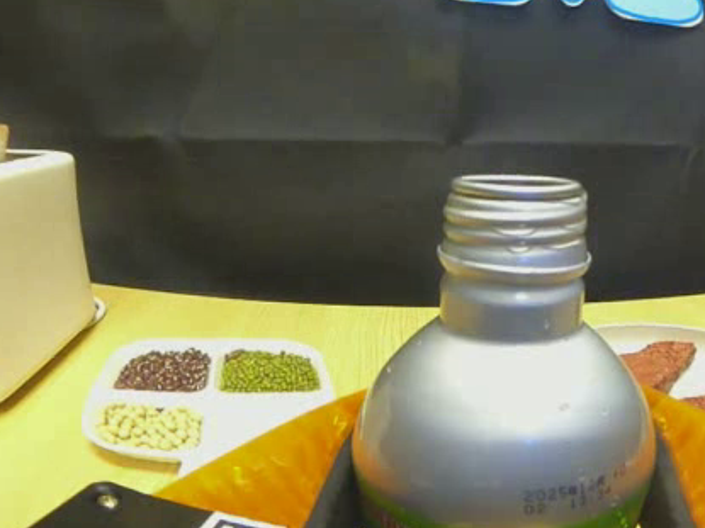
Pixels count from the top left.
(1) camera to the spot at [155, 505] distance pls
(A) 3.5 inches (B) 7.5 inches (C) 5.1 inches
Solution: (A)
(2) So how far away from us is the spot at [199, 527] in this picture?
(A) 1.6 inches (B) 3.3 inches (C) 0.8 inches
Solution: (B)
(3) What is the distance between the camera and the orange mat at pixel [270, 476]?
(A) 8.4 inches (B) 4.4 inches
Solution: (B)
